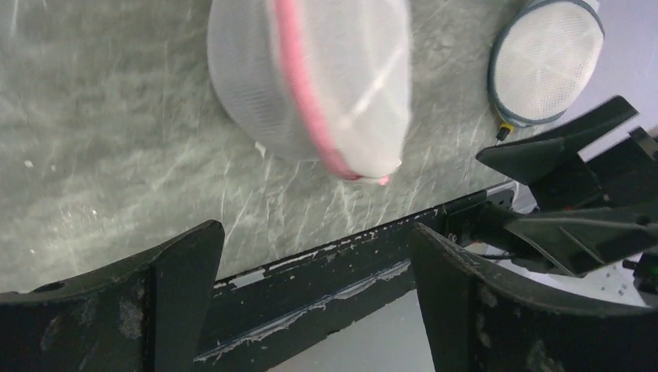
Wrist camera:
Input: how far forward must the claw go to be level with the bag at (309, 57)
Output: approx. 4.2 centimeters
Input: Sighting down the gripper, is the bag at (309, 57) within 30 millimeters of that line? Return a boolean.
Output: false
